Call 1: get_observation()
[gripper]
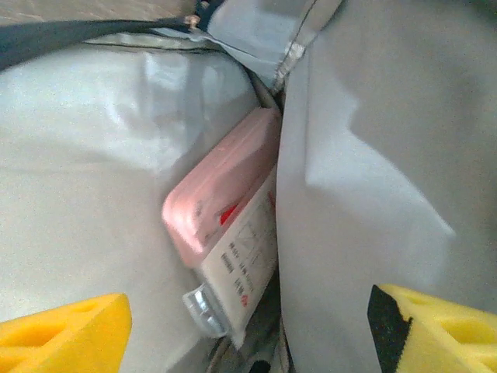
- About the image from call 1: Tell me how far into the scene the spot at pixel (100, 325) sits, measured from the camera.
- 0.077 m
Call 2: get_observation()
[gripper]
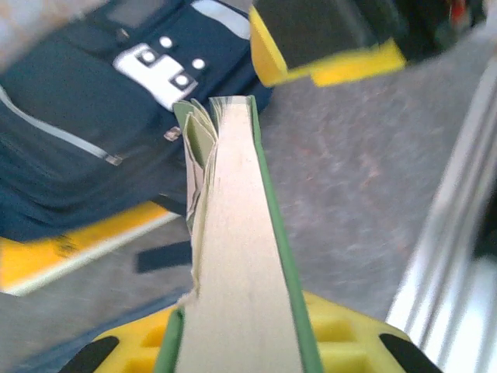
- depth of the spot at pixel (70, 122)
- 0.355 m
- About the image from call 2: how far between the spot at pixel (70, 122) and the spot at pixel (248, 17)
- 0.285 m
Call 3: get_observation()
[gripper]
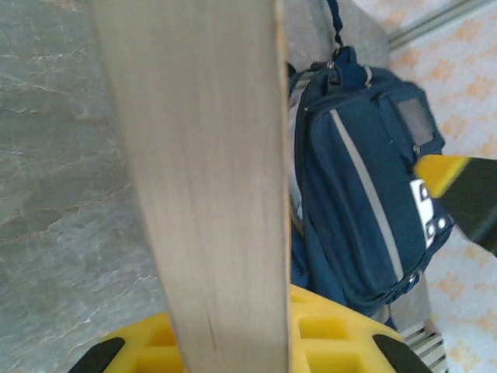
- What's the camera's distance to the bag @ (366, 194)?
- 0.346 m
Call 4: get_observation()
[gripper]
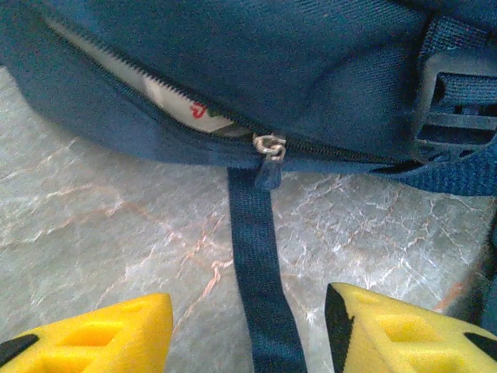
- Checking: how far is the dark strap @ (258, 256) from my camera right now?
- 0.163 m
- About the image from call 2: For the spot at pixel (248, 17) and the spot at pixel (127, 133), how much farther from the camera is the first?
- 0.097 m
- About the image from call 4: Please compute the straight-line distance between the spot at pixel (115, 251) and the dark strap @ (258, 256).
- 0.076 m
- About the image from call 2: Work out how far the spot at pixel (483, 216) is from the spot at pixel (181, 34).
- 0.447 m
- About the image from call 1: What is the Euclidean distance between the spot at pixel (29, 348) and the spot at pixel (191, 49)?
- 0.250 m
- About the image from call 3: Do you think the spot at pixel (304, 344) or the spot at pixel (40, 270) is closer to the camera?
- The spot at pixel (304, 344)
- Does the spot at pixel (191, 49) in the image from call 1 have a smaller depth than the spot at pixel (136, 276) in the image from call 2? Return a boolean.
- True
